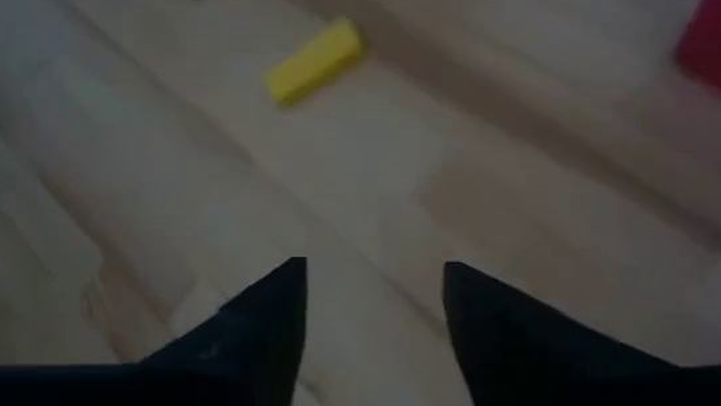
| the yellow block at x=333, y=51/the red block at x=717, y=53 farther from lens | the yellow block |
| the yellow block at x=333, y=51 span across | 2.8 centimeters |
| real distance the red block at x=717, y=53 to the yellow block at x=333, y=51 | 21.5 centimeters |
